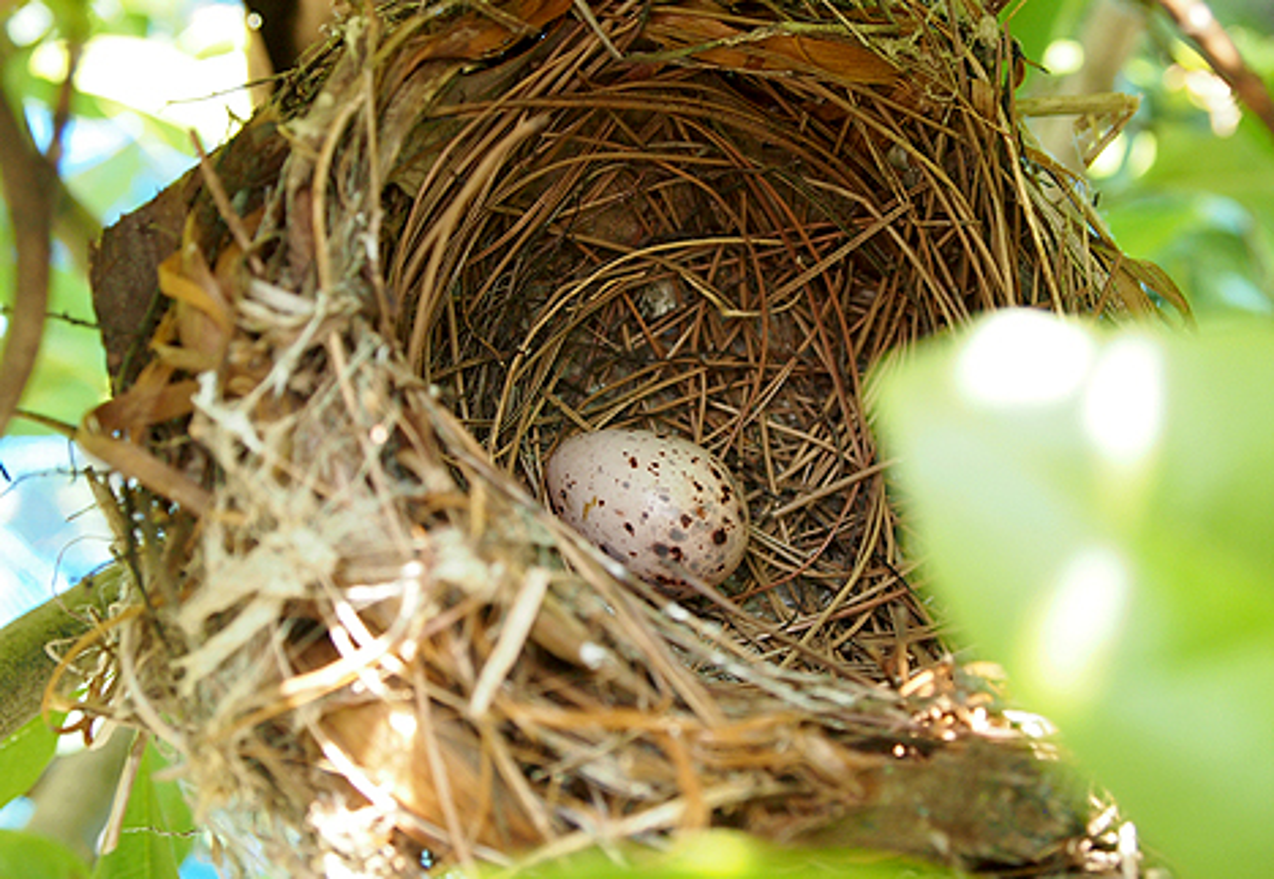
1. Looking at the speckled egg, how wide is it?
1.6 cm
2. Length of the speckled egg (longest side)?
2.5 cm
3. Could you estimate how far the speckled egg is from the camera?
16.9 cm
